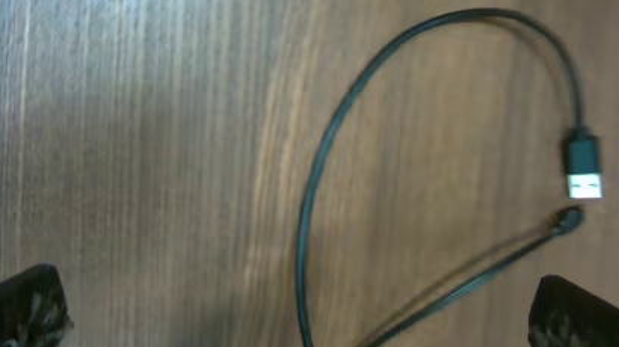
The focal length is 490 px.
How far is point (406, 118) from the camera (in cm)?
19.6
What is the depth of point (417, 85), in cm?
19.6
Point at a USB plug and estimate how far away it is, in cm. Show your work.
Pixel: (583, 169)
Edges: (579, 129), (585, 198)
Size in the image = √((585 - 579)² + (198 - 129)²) = 69 px
True size ≈ 3.3 cm
Depth = focal length · true size / size in the image = 490 · 3.3 / 69 = 23.4 cm
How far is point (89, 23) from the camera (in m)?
0.149
